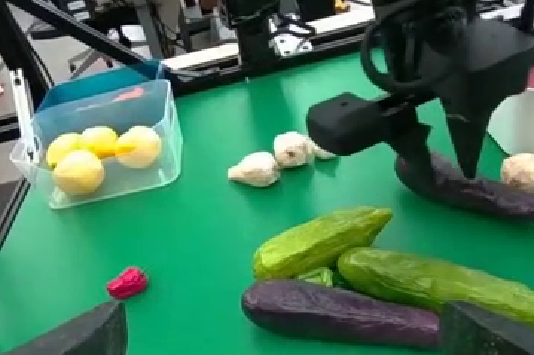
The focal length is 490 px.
Looking from the gripper camera, is the purple eggplant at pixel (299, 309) or the white garlic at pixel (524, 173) the one farther from the fingertips? Answer: The white garlic
If the camera stays put, does the cucumber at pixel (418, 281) need to go right or left to end up horizontally centred? Answer: Left
Hey, in this wrist-cam shot, is the cucumber down or up from the white garlic? Answer: Down
